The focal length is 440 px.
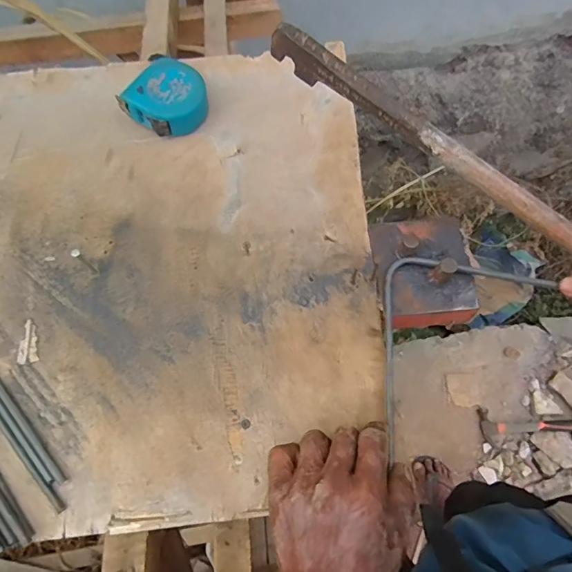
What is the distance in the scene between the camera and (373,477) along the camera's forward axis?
29.6 centimetres

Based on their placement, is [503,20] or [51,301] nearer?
[51,301]

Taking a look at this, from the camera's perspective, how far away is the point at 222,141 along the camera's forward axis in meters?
0.485

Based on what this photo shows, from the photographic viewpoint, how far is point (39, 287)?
42.7 cm

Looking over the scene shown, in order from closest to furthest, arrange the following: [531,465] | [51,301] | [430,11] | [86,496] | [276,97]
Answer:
[86,496]
[51,301]
[276,97]
[430,11]
[531,465]

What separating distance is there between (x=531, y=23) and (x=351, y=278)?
1.260 meters

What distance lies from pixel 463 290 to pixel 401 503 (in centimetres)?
20.1

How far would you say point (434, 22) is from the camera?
1.178 metres

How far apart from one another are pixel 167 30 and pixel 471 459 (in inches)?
51.49

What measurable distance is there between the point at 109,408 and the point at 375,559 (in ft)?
0.812

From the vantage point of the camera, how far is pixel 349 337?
0.404 metres

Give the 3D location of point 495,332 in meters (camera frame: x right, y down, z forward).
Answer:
(0.679, 0.151, 1.412)

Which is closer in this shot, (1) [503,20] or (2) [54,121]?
(2) [54,121]

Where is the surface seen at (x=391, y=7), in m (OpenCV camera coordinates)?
(0.271, -0.715, 1.122)

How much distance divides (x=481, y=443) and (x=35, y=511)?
1256 millimetres

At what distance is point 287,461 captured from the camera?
33.5 centimetres

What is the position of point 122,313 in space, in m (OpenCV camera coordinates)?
(-0.155, 0.027, 0.413)

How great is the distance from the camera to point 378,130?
139.3 centimetres

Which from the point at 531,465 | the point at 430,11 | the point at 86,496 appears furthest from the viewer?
the point at 531,465

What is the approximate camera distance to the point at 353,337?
40.4cm

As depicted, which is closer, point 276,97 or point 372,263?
point 372,263

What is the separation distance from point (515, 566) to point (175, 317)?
1.200 ft

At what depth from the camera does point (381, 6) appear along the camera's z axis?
111.4 cm
